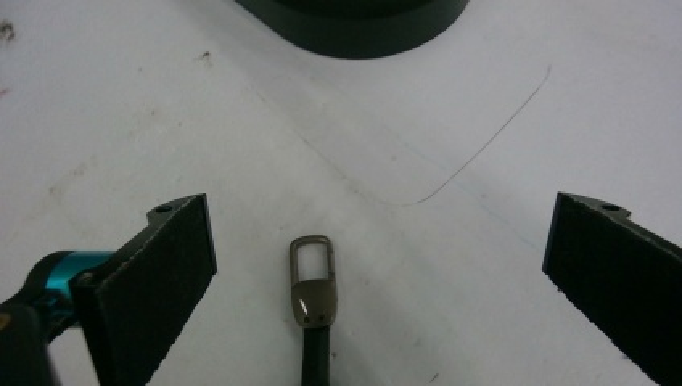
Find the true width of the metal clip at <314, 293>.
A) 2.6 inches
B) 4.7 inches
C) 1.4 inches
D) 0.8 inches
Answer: D
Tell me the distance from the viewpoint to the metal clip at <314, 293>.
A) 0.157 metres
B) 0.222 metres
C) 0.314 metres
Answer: A
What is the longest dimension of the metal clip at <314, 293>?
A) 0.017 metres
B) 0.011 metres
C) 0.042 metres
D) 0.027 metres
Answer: C
